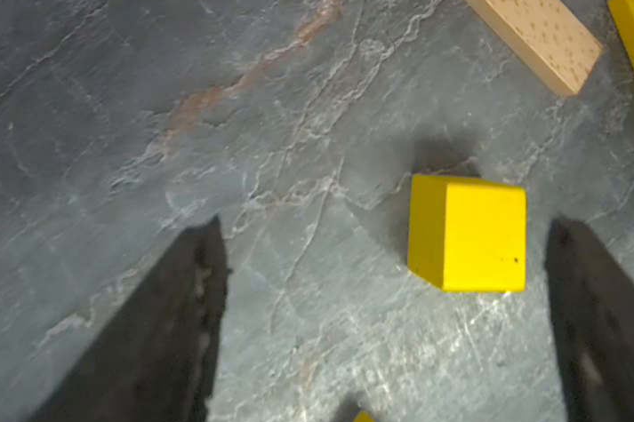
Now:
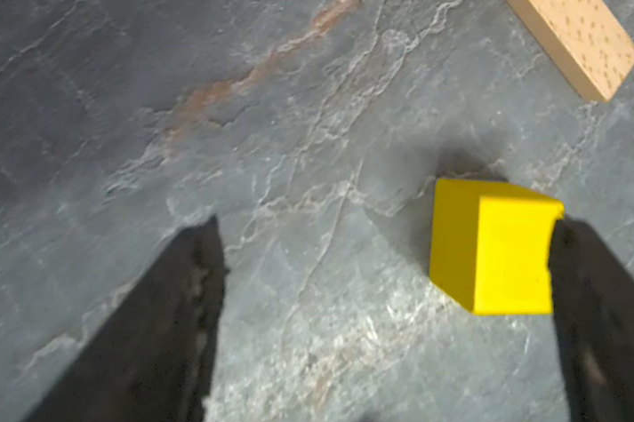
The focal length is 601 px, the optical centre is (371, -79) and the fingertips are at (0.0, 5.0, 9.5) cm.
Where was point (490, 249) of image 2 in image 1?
[456, 232]
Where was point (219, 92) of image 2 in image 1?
[212, 96]
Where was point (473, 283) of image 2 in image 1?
[442, 264]
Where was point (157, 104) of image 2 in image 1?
[157, 107]
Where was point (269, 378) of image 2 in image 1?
[260, 358]
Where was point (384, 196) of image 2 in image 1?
[364, 191]
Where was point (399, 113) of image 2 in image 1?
[377, 114]
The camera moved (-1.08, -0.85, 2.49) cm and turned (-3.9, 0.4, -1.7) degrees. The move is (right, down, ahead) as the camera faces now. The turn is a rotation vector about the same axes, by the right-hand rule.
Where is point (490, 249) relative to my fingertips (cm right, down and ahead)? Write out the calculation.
Match in image 1: (456, 232)
Lens distortion: small
Without the rotation = (456, 232) rotated by (3.9, -0.4, 1.7) degrees = (441, 184)
Parallax in y = 184 - 249 = -65 px
Pixels from centre = 184 - (-79) = 263 px
Depth = (focal length × move down - pixels from centre × move ahead) / parallax = (601 × (-0.85) - 263 × 2.49) / (-65) = (-510.85 - 654.87) / (-65) = -1165.72 / (-65) = 17.9 cm
Right of the camera ≈ 3.6 cm
Down from the camera ≈ 9.1 cm
Offset = (right, down, depth) - fingertips = (3.6, 9.1, 17.9) - (0.0, 5.0, 9.5) = (3.6, 4.1, 8.4) cm
Would closing now pinch that exact spot? no
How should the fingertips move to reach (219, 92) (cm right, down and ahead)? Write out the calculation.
Match in image 1: (212, 96)
Lens distortion: small
Without the rotation = (212, 96) rotated by (3.9, -0.4, 1.7) degrees = (206, 48)
Parallax in y = 48 - 92 = -44 px
Pixels from centre = 48 - (-79) = 127 px
Depth = (focal length × move down - pixels from centre × move ahead) / parallax = (601 × (-0.85) - 127 × 2.49) / (-44) = (-510.85 - 316.23) / (-44) = -827.08 / (-44) = 18.8 cm
Right of the camera ≈ -4.8 cm
Down from the camera ≈ 5.0 cm
Offset = (right, down, depth) - fingertips = (-4.8, 5.0, 18.8) - (0.0, 5.0, 9.5) = (-4.8, 0.0, 9.3) cm
Would closing now pinch that exact spot? no
